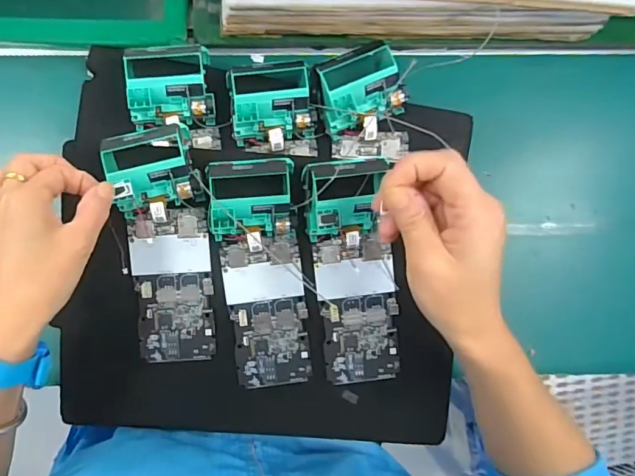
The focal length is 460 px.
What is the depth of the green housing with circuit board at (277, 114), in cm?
38.7
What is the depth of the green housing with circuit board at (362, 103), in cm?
38.8
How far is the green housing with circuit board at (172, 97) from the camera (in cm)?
38.3
